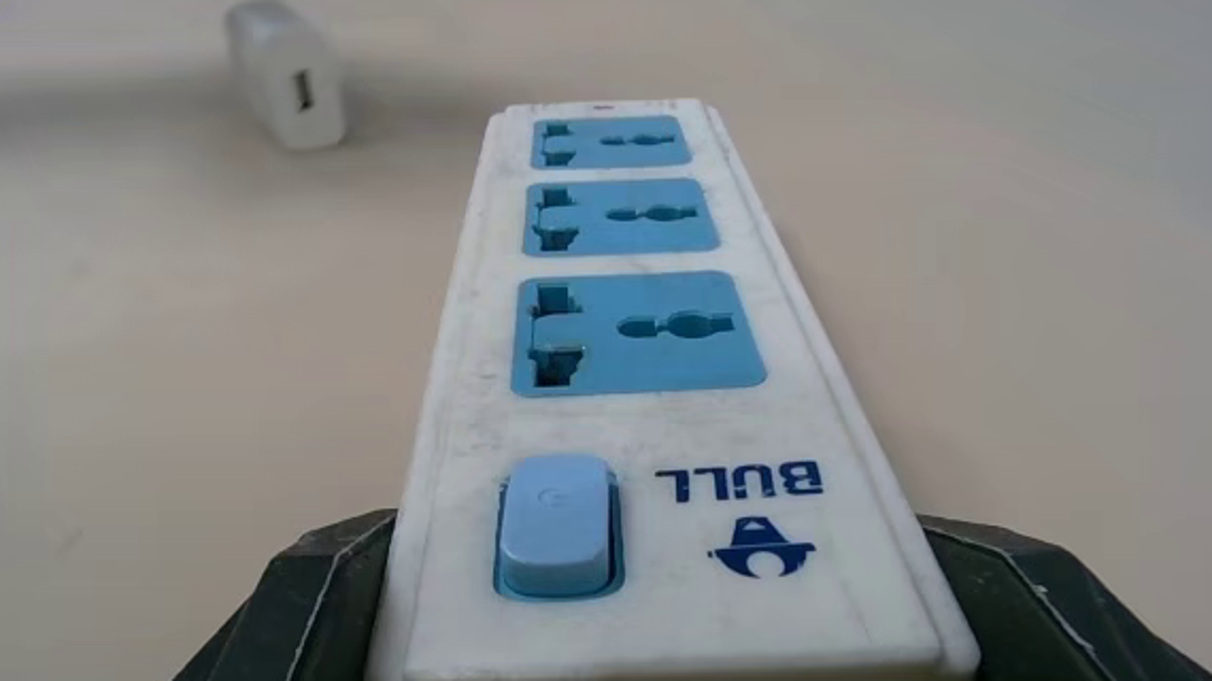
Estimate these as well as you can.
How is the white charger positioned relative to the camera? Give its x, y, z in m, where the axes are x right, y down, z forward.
(-0.093, -0.121, 0.262)
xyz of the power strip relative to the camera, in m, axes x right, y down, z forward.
(0.008, 0.014, 0.077)
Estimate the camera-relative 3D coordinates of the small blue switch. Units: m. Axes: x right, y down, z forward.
(-0.002, 0.004, 0.083)
